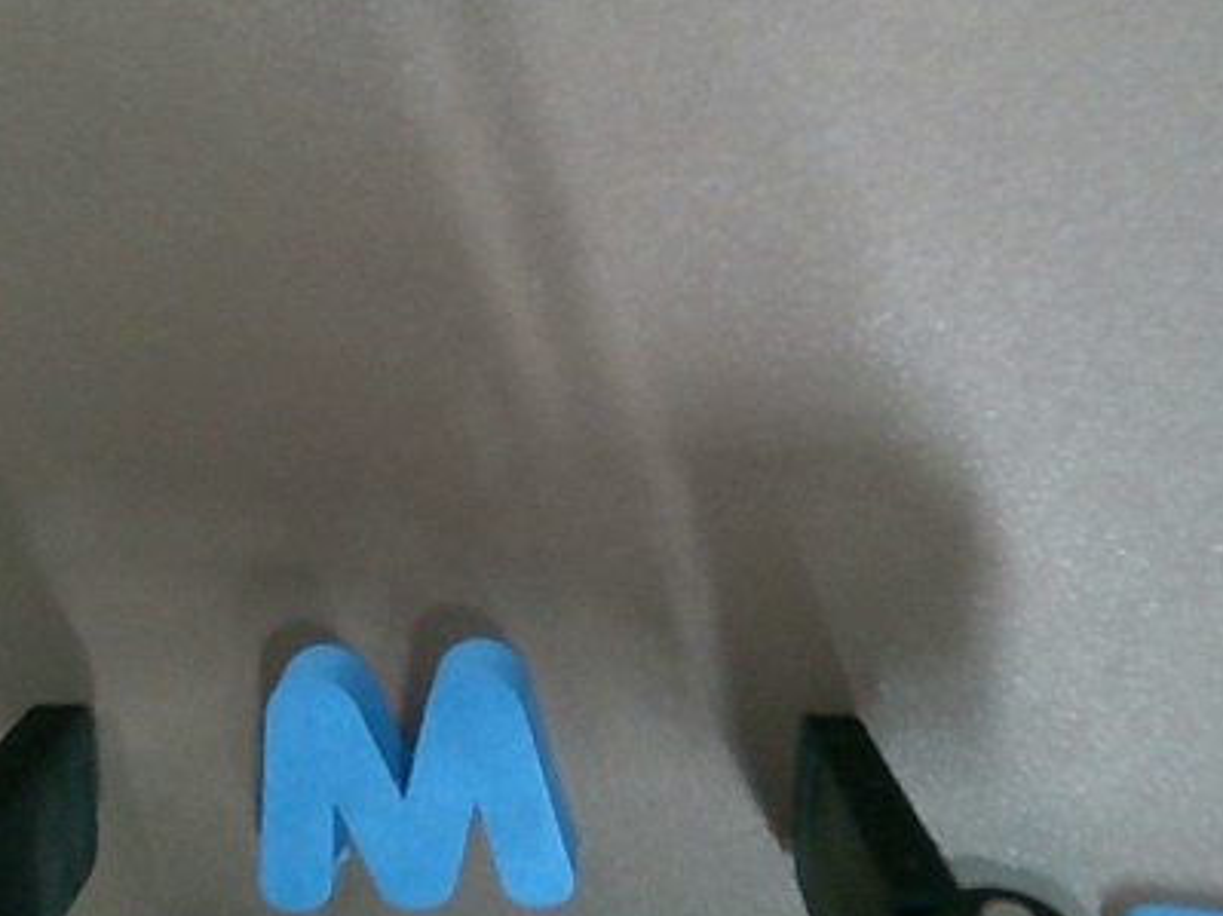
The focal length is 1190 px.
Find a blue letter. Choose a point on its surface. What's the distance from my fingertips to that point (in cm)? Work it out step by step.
Where the fingertips would meet: at (446, 774), depth ≈ 16.4 cm
Blue letter: at (338, 773), depth ≈ 14.1 cm
Forward = object depth - fingertip depth = 14.1 - 16.4 = -2.3 cm
Right of the fingertips ≈ -1.1 cm
Down from the fingertips ≈ -0.9 cm
Distance = √(forward² + right² + down²) = √((-2.3)² + (-1.1)² + (-0.9)²) = 2.7 cm
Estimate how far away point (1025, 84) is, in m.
0.12
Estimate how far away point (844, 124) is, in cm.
12.6
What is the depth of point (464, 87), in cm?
12.9
